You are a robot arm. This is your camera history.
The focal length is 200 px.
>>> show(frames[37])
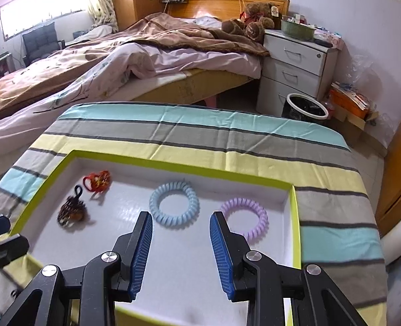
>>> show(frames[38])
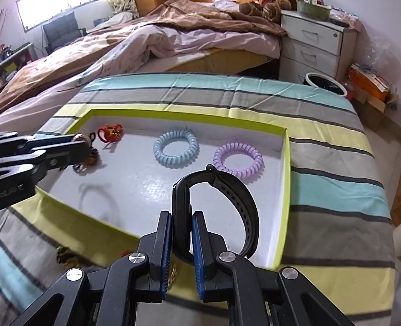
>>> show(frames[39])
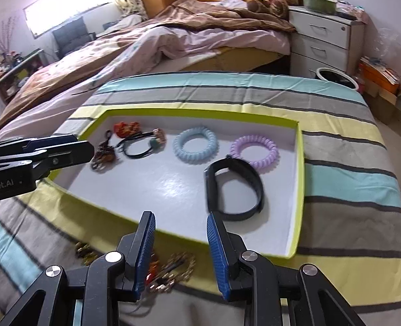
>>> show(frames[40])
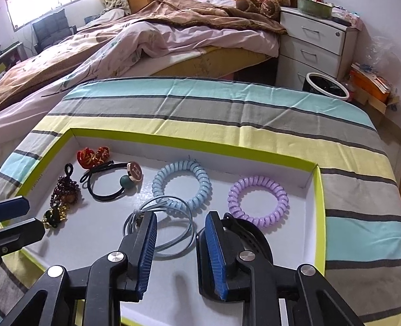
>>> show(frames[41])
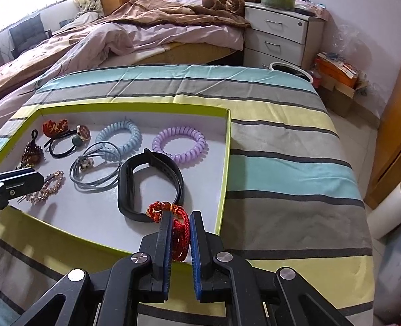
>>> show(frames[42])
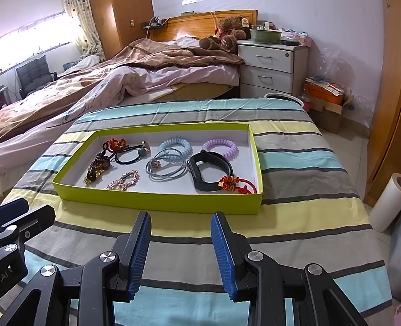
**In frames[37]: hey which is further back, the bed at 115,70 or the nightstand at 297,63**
The more distant is the nightstand.

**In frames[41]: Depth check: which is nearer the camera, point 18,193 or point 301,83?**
The closer one is point 18,193.

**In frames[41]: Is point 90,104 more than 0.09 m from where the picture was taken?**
yep

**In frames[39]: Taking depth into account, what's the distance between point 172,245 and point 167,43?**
approx 0.808 m

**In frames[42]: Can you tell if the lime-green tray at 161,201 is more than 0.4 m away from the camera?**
nope

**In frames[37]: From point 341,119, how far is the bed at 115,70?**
The distance is about 1.302 m.

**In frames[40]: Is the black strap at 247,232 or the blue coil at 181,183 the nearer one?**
The black strap.

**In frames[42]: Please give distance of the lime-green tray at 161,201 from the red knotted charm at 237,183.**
Just about 0.098 m.

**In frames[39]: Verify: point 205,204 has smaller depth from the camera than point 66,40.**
yep

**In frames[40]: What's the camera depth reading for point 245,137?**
The depth is 0.227 m.

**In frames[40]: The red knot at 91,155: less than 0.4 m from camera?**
yep

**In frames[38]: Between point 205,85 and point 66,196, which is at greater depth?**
Point 205,85, I'd say.

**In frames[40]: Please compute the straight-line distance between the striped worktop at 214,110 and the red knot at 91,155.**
Looks like 0.165 m.

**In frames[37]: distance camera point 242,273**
Somewhere near 0.073 m.

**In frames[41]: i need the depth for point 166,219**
Somewhere near 0.109 m.

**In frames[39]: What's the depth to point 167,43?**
The camera is 0.734 m from point 167,43.

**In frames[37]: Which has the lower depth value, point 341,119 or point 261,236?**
Point 261,236 is nearer the lens.

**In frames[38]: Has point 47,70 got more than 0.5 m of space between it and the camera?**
yep

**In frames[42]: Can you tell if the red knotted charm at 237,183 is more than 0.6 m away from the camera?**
nope

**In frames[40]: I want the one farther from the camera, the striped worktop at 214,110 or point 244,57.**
Point 244,57 lies farther out.

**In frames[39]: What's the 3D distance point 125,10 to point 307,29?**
That's roughly 2.387 m.

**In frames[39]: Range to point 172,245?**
It's 0.167 m away.

